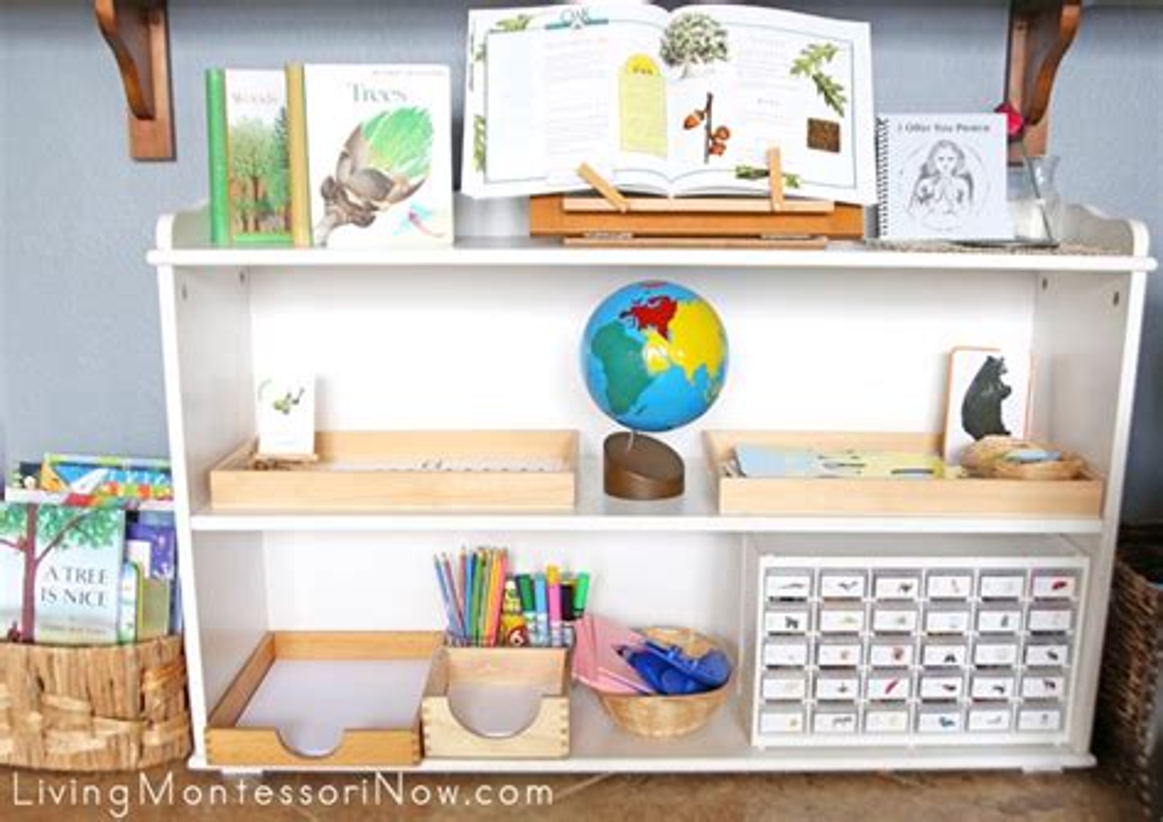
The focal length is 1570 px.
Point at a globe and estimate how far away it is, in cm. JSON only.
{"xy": [653, 357], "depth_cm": 169.4}
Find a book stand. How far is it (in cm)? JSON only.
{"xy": [693, 217], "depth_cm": 171.6}
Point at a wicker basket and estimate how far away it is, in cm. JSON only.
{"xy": [668, 705], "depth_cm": 181.5}
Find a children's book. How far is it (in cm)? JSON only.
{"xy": [371, 155], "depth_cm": 172.8}
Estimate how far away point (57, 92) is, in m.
1.888
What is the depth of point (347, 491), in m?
1.749
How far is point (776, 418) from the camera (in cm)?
196.7
